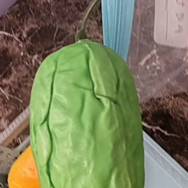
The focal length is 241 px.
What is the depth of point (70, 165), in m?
0.069
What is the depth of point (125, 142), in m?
0.074
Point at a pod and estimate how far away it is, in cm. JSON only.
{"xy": [88, 149], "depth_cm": 6.9}
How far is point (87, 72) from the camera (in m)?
0.076
